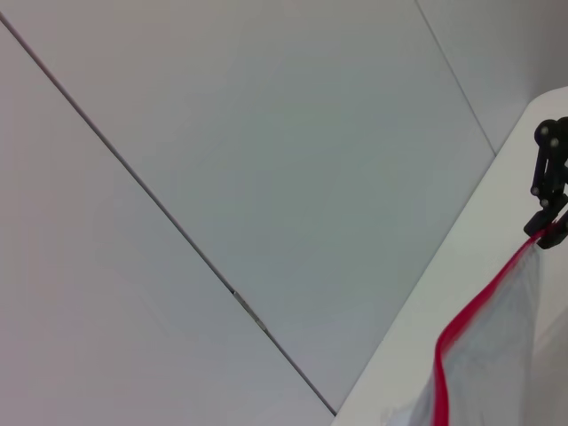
By my estimate, the spot at <149, 263> is 395 millimetres from the camera.
Of the spot at <253, 85> and the spot at <358, 189>, the one nearer the lens is the spot at <253, 85>.
The distance between the lens and the spot at <346, 172> is 509 millimetres.
